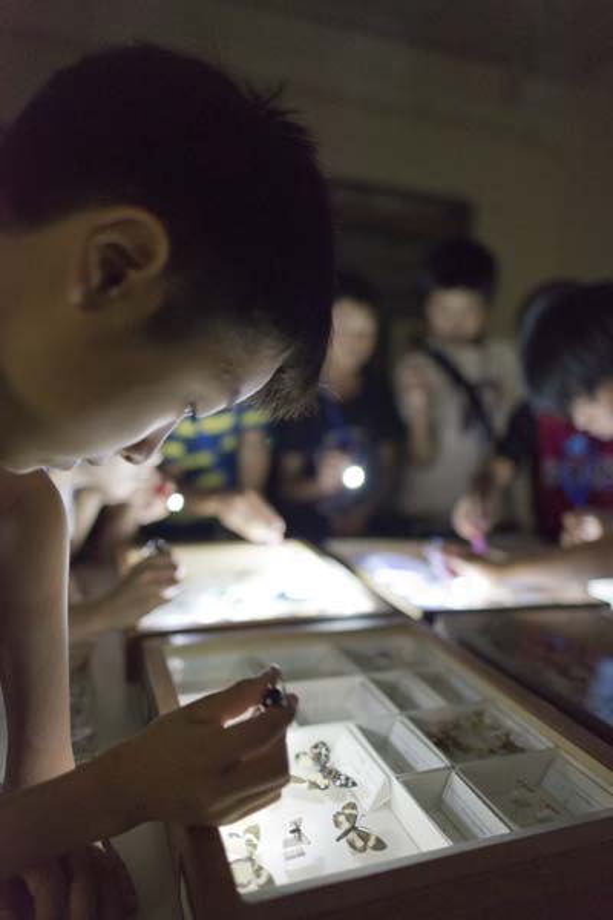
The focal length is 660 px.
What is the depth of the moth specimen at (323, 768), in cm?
68.4
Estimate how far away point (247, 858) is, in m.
0.526
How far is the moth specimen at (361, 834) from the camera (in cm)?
59.6
